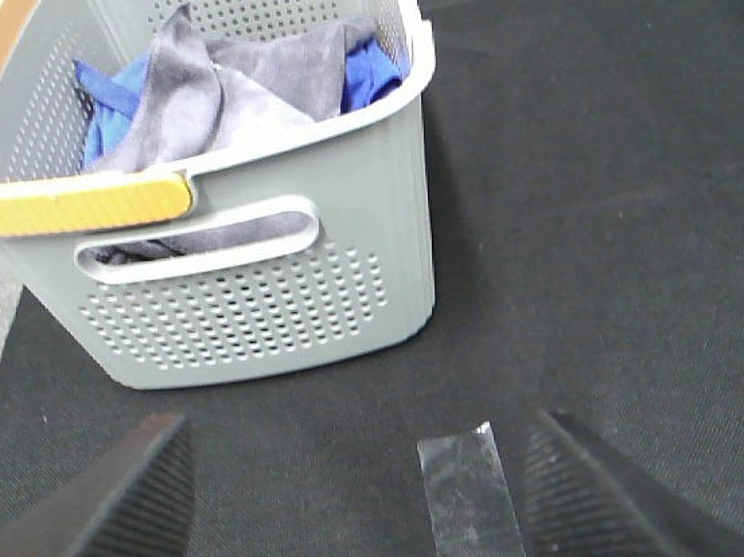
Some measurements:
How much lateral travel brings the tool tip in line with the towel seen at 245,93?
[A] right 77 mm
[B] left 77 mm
[B]
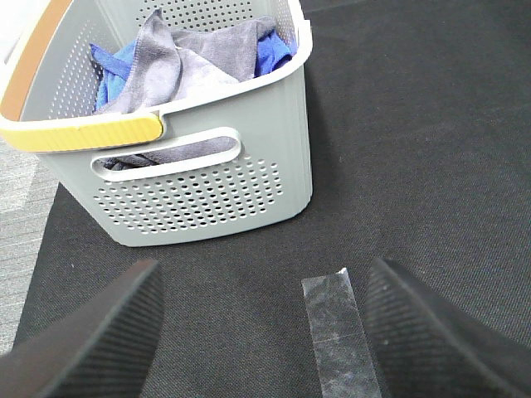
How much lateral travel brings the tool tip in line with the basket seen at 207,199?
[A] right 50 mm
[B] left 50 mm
[B]
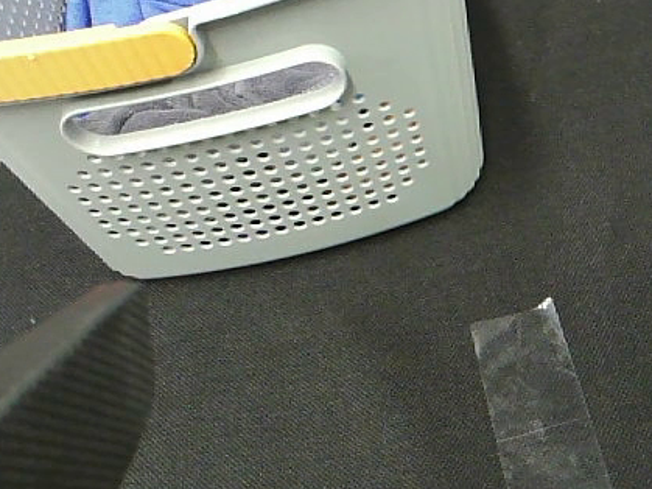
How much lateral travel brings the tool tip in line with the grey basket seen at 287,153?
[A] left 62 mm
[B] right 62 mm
[A]
